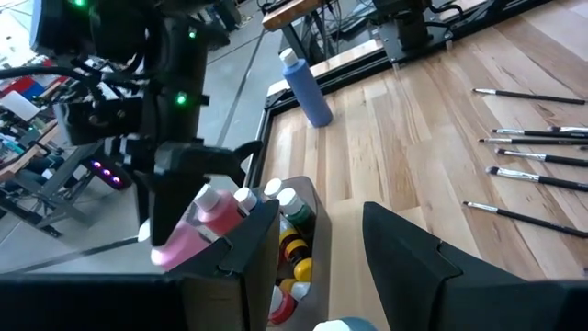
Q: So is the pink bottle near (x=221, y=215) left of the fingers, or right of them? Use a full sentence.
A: Compared with the jaws, the pink bottle near (x=221, y=215) is off to the left.
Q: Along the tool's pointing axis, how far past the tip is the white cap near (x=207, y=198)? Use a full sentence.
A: The axial distance from the jaws to the white cap near (x=207, y=198) is 22 centimetres.
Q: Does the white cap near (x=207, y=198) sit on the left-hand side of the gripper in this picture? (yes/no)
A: Yes.
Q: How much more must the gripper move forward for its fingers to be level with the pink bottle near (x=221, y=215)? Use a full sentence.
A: The approach depth from the fingertips to the pink bottle near (x=221, y=215) is about 21 centimetres.
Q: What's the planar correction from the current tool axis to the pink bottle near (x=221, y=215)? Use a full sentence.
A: Aligning the claw with the pink bottle near (x=221, y=215) in the gripper's own frame takes 10 centimetres to the left and 12 centimetres down.
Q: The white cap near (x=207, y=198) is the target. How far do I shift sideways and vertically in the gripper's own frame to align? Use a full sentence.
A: The sideways and vertical offset from the gripper's axis to the white cap near (x=207, y=198) is 12 centimetres to the left and 10 centimetres down.
